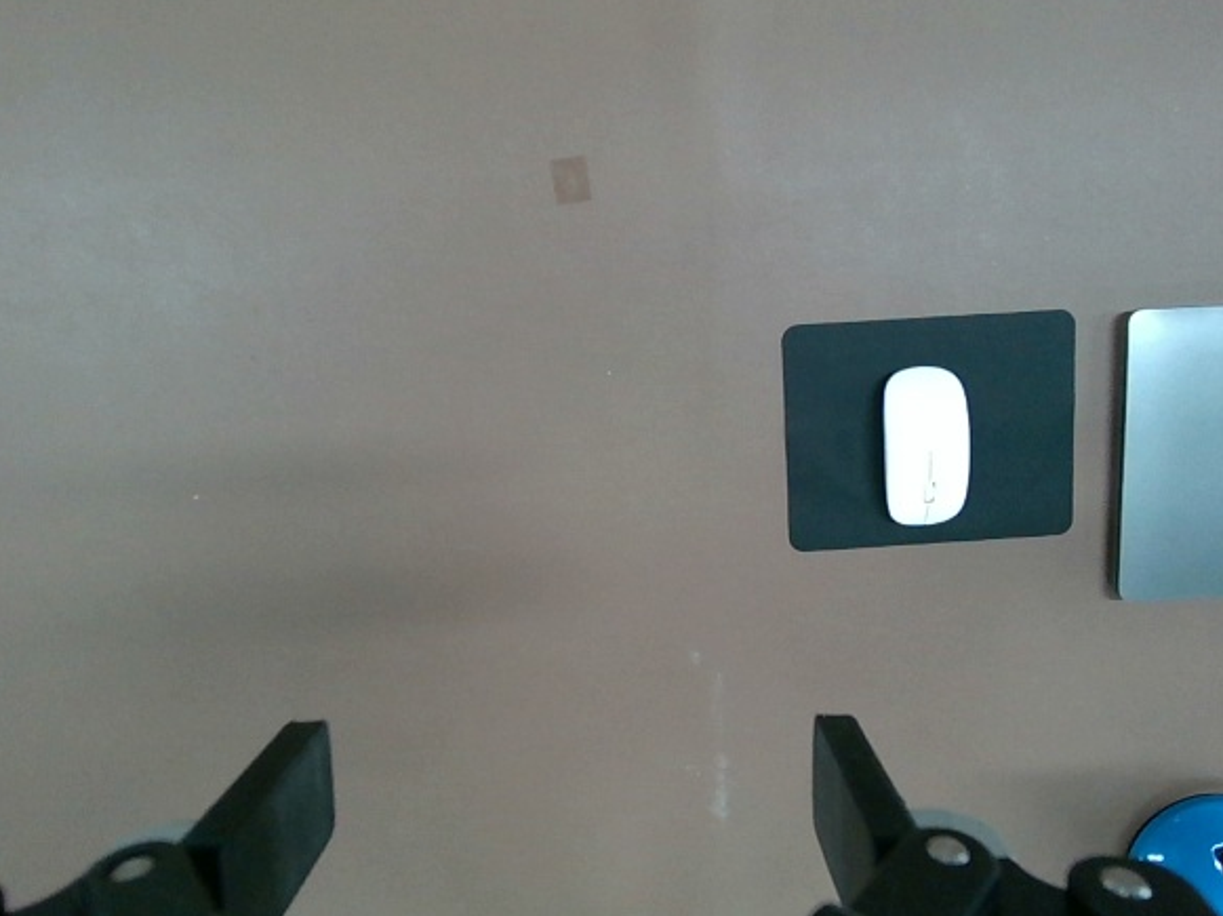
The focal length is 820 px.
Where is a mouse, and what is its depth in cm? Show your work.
Pixel: (927, 430)
Opposite edges: (926, 367), (926, 525)
Size in pixels = 525 − 367 = 158 px
True size ≈ 11.2 cm
Distance from the camera = focal length × true size ÷ size in pixels = 820 × 11.2 ÷ 158 = 58.1 cm
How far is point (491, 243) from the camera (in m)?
0.555
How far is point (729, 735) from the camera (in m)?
0.608
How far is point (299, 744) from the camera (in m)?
0.139
